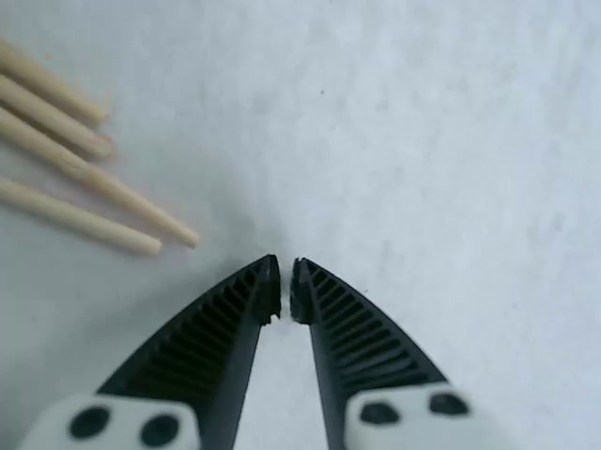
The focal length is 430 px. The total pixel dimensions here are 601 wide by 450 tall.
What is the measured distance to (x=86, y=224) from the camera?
12.6 cm

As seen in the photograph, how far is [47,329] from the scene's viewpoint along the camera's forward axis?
0.132 meters

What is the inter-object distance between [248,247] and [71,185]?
0.184ft

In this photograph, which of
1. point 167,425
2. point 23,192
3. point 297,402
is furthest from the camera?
point 297,402

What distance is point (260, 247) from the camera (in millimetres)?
144

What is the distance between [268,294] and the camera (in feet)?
0.392

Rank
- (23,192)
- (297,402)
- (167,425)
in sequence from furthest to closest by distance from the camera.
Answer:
(297,402), (23,192), (167,425)

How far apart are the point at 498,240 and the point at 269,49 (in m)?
0.119

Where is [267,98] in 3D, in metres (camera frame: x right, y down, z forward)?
(-0.009, -0.039, 0.139)

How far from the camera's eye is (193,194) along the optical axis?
0.135 metres

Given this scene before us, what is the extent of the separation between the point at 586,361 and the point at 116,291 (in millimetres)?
209

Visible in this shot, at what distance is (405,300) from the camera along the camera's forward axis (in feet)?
0.544

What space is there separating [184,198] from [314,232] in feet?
0.150

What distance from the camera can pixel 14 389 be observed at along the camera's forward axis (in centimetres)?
13.3

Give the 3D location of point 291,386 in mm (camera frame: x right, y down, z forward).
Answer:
(-1, 64, 163)

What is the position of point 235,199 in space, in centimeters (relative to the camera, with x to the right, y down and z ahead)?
(-2.0, -0.6, 13.9)

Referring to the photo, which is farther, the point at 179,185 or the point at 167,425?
the point at 179,185

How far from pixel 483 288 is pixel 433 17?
0.108m

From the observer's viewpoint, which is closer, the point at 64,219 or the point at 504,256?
the point at 64,219

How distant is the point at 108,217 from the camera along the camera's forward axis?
0.428ft

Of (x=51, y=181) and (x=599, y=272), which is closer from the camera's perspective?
(x=51, y=181)

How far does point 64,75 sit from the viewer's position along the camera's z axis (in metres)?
0.120

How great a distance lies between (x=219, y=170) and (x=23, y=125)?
0.178ft
